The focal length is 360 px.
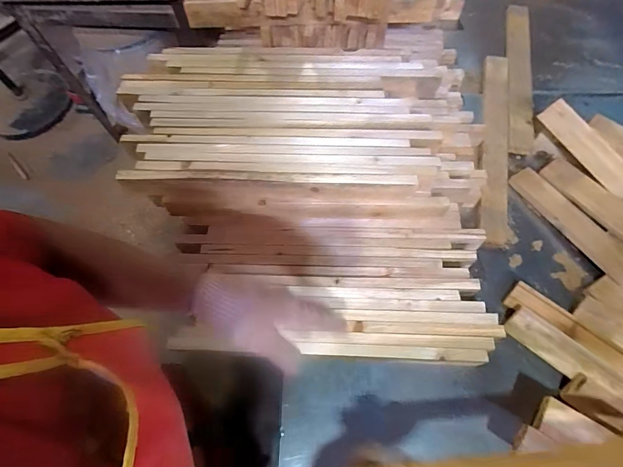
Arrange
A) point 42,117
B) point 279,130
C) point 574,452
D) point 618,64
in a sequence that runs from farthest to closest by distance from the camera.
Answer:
point 42,117
point 618,64
point 279,130
point 574,452

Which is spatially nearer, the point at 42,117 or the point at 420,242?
the point at 420,242

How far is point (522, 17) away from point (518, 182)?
0.558 m

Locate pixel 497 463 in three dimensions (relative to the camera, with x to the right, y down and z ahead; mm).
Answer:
(201, 248, 385)

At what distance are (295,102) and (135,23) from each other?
0.936 metres

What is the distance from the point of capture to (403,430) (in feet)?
1.831

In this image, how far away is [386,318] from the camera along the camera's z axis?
0.581 m

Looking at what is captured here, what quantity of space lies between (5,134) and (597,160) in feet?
8.590

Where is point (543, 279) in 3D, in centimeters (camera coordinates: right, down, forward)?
(42.5, 8.5, 65.3)

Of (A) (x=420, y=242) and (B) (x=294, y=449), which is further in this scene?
(A) (x=420, y=242)

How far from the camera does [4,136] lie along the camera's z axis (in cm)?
196.8

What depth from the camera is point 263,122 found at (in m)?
0.639

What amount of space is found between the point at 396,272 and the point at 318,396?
24.1 cm

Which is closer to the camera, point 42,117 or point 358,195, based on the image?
point 358,195

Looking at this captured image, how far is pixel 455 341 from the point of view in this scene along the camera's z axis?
560mm

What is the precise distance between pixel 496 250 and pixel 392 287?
9.47 inches

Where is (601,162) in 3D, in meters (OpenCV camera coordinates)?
(0.569, -0.139, 0.700)

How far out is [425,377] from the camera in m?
0.587

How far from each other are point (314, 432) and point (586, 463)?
34.4cm

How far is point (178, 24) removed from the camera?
121.6cm

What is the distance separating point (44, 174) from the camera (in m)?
1.890

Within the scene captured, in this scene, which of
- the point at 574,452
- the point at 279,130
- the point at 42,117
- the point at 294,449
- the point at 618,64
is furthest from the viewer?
the point at 42,117

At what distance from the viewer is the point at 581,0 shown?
102.1cm
